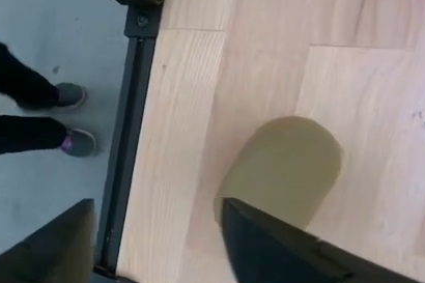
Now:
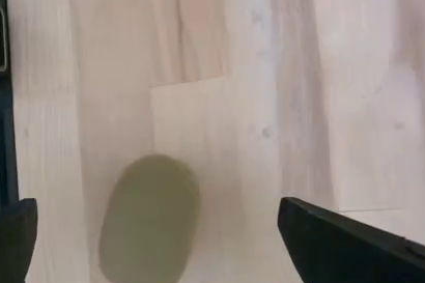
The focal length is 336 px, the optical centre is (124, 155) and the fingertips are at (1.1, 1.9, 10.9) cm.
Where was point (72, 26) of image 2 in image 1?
out of view
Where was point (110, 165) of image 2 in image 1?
[241, 119]
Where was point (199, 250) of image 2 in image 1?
[316, 224]
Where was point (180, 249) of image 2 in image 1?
[302, 216]
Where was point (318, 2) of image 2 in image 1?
out of view
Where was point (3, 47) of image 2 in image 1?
out of view
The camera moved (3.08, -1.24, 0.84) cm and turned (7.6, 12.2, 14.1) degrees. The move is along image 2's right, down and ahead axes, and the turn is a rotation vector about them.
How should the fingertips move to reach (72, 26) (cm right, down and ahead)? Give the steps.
Same point in image 1: out of view, so can't triangulate
Depth: about 20.8 cm
Right of the camera = (x - centre x) * depth / focal length = (72 - 124) * 20.8 / 336 = -3.2 cm
Down from the camera = (y - centre y) * depth / focal length = (26 - 155) * 20.8 / 336 = -8.0 cm
Offset = (right, down, depth) - fingertips = (-3.2, -8.0, 20.8) - (1.1, 1.9, 10.9) = (-4.3, -9.9, 9.9) cm
Between the fingers? no
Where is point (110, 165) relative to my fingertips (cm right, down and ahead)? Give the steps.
Same point in image 1: (241, 119)
Lens distortion: small
Corrected for the turn = (241, 119) rotated by (-7.6, -12.2, -14.1) degrees = (159, 147)
Disparity in x = 159 - 110 = 49 px
Pixels from centre = 159 - 124 = 35 px
Depth = (focal length * move right - pixels from centre * move ahead) / disparity = (336 * 3.08 - 35 * 0.84) / 49 = (1034.88 - 29.4) / 49 = 1005.48 / 49 = 20.5 cm
Right of the camera = (x - centre x) * depth / focal length = (110 - 124) * 20.5 / 336 = -0.9 cm
Down from the camera = (y - centre y) * depth / focal length = (165 - 155) * 20.5 / 336 = 0.6 cm
Offset = (right, down, depth) - fingertips = (-0.9, 0.6, 20.5) - (1.1, 1.9, 10.9) = (-2.0, -1.3, 9.6) cm
Between the fingers? no
